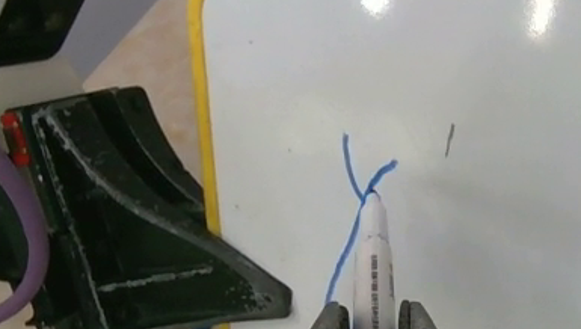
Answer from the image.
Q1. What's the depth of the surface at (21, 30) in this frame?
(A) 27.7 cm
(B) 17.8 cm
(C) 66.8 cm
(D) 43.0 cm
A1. A

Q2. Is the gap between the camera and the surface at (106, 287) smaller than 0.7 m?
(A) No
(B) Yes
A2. B

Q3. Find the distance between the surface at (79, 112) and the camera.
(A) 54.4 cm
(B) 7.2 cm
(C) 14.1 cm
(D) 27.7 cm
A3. D

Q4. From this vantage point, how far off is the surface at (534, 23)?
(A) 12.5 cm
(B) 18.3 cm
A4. B

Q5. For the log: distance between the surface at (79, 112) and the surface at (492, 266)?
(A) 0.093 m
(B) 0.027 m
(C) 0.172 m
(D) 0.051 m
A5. C

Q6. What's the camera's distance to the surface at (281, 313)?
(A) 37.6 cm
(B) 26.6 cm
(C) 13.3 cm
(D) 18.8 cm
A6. B

